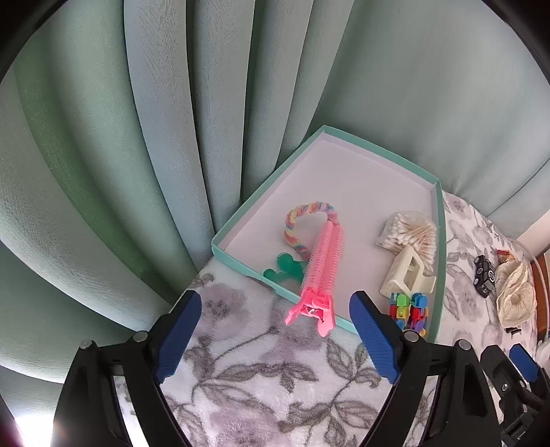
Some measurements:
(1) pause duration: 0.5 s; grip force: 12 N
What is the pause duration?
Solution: The pause duration is 0.5 s.
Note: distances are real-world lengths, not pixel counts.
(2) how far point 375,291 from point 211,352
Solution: Roughly 16.7 cm in a straight line.
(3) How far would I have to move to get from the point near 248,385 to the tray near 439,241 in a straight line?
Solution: ~27.4 cm
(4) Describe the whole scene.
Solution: A shallow white tray with a green rim sits on a floral-patterned fabric surface, with pale green curtain-like drapes behind it. In or over the tray are a pink comb-like clip, a multicoloured braided loop, a green plastic piece, a clear bag of pale items, a cream-coloured piece and a cluster of colourful blocks. Black and blue gripper fingers reach in from the bottom, and a few more small items lie at the right edge.
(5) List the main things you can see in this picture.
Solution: Tray, pink clip, braided loop, green plastic piece, bag of pale items, cream piece, colourful blocks, small black object, crumpled beige item, floral fabric, drapes, gripper fingers.
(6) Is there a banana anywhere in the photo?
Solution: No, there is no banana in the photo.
